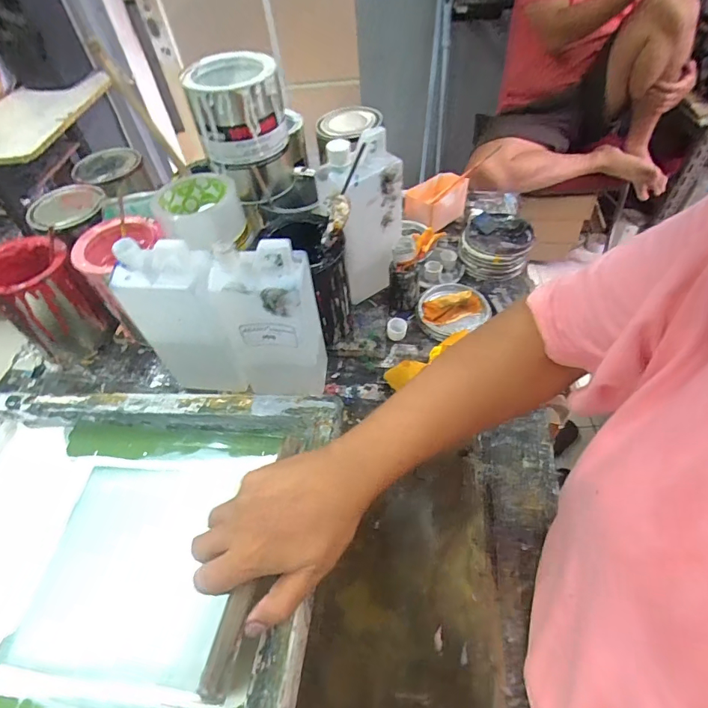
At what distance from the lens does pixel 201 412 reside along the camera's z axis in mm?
489

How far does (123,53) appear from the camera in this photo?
1.652 meters

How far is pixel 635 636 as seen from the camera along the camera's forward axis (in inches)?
9.44

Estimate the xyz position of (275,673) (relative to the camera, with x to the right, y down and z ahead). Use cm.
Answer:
(-5.8, 23.7, 32.4)

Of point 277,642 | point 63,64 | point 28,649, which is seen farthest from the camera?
point 63,64

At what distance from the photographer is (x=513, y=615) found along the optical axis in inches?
15.97

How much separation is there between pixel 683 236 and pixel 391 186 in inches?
13.23

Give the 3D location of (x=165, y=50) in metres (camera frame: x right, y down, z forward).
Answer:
(-0.731, -1.178, 1.697)

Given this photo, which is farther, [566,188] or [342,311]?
[566,188]

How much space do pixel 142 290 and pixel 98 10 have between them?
174.7cm

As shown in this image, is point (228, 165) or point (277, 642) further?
point (228, 165)

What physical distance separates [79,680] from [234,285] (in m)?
0.368

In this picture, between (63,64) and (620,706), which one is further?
(63,64)

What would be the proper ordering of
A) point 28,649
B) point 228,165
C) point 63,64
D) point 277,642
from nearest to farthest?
point 277,642 < point 28,649 < point 228,165 < point 63,64

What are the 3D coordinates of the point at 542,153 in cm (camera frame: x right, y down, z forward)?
(60.9, -64.5, 140.8)

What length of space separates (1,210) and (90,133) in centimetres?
44.5

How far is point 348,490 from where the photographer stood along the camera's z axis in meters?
0.332

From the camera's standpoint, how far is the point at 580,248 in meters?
1.912

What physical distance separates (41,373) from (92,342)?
0.263ft

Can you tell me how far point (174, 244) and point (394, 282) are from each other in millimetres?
297

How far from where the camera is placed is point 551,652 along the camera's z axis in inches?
12.68

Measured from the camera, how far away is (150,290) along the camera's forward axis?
1.436 ft

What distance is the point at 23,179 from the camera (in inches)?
55.35
